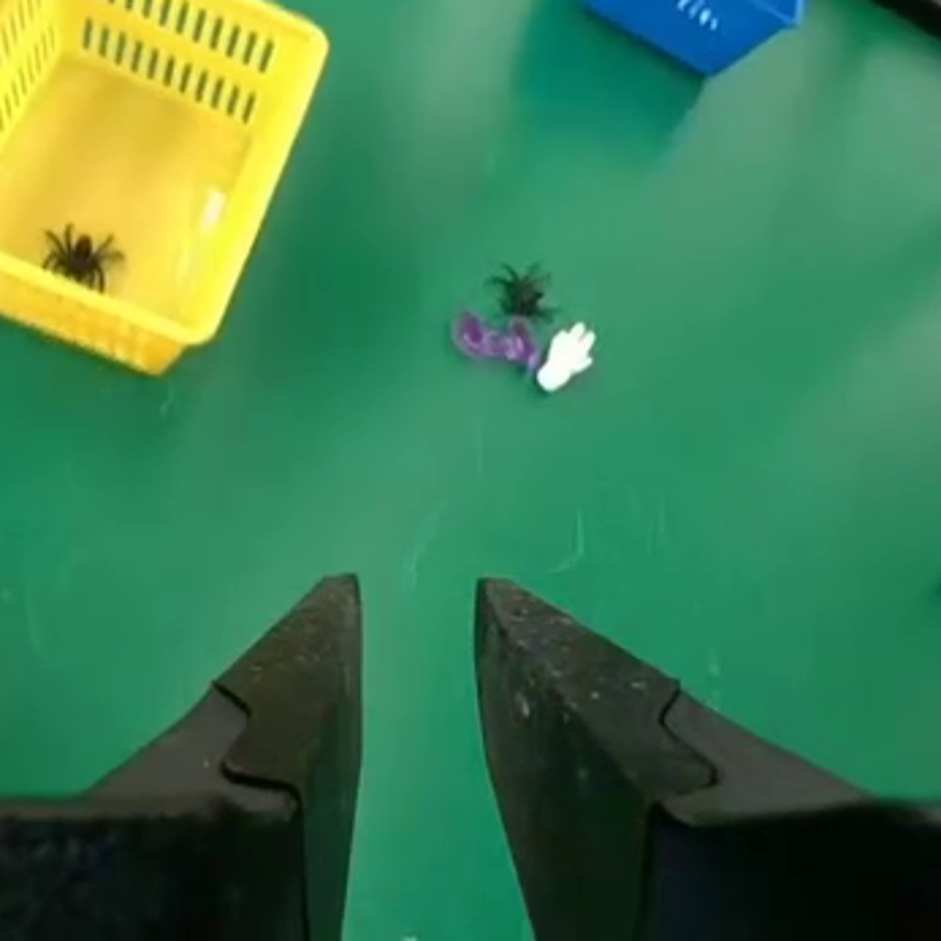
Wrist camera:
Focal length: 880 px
The black spider near (90, 253) on the left side of the tool?
Answer:
Yes.
Advance the TCP 0.33 m along its approach direction: would it remain short of the black spider near (90, 253)?
Answer:
No.
In this camera frame, is the black spider near (90, 253) above or below where the gripper is pointing, i.e. should it move up or down?
Answer:
Up.
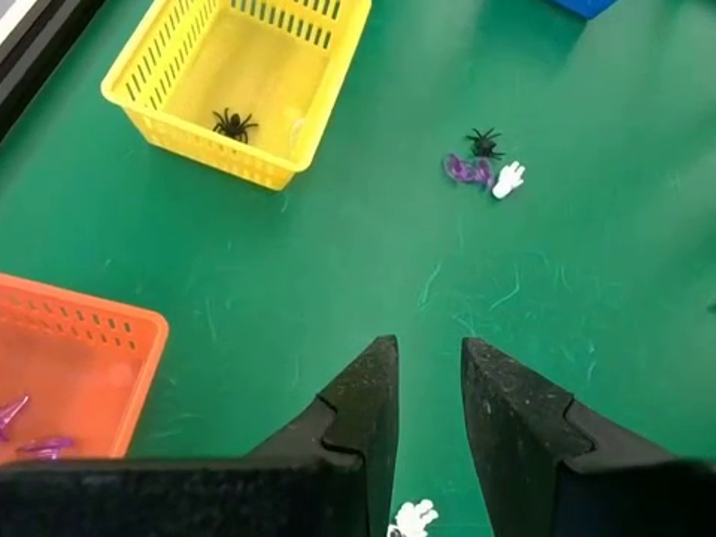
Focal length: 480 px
The orange basket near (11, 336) on the left side of the tool?
Answer:
Yes.
Advance the TCP 0.5 m along its approach direction: would it remain short of the black spider near (484, 146)?
Answer:
No.
In this camera frame, is the black spider near (484, 146) above or below where the gripper is pointing, i.e. should it move up or down?
Answer:
Up.
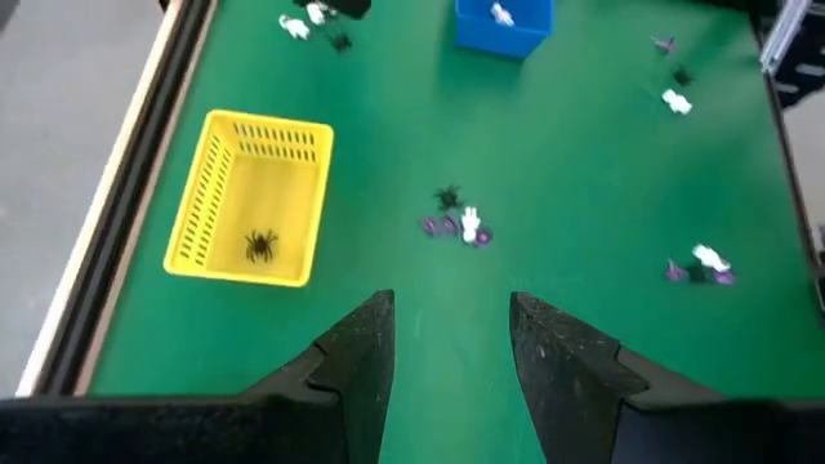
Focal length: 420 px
The yellow basket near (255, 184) on the left side of the tool?
Answer:
Yes.
Advance the TCP 0.18 m along its approach direction: would it remain short of the yellow basket?
Answer:
Yes.
